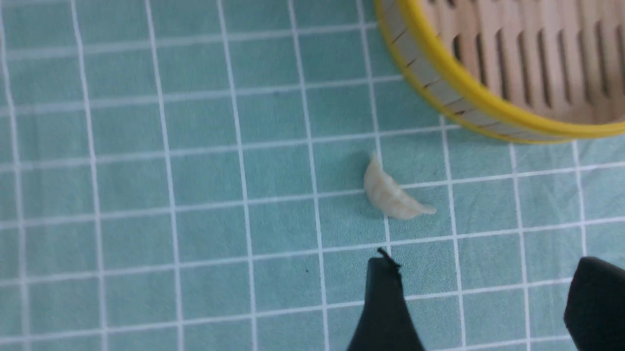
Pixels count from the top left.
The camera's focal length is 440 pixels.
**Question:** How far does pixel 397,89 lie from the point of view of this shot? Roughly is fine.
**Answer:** 0.33 meters

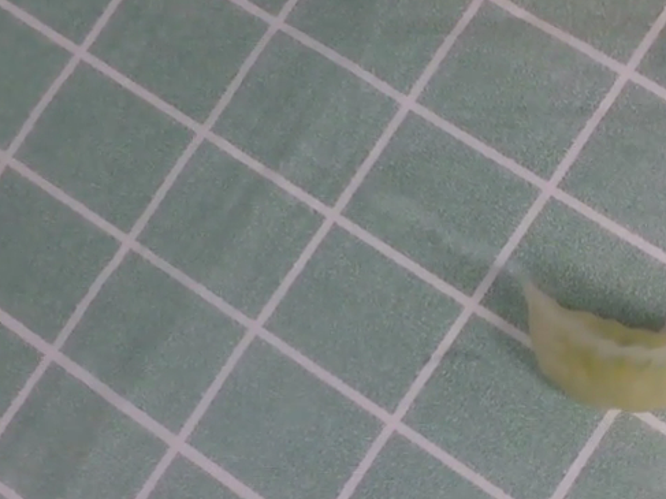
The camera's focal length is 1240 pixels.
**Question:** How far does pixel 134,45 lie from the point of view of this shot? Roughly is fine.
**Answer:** 0.38 meters

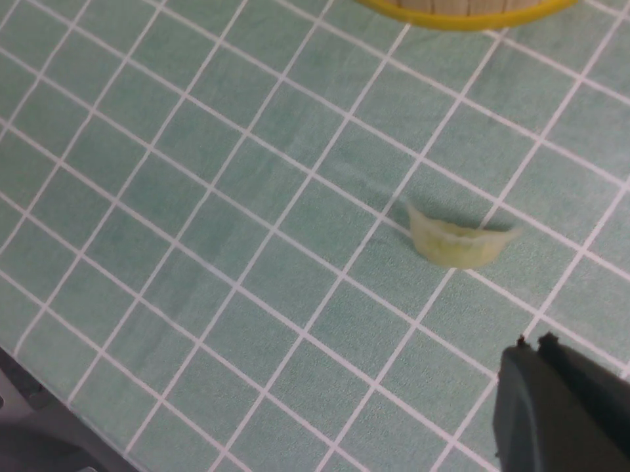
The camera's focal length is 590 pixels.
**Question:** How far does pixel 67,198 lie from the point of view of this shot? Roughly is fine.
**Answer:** 0.38 meters

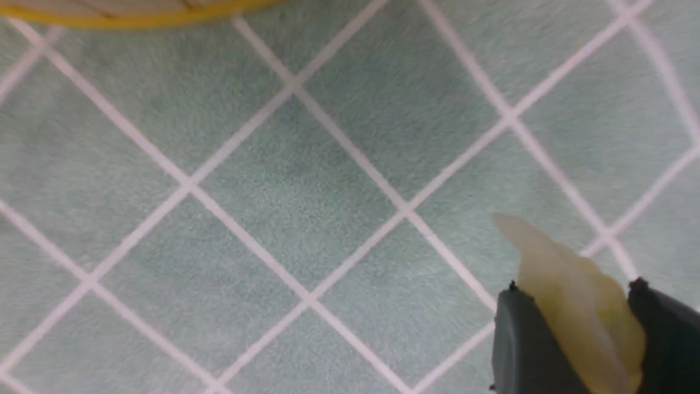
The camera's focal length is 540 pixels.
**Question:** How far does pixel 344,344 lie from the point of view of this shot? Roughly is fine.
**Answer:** 0.17 meters

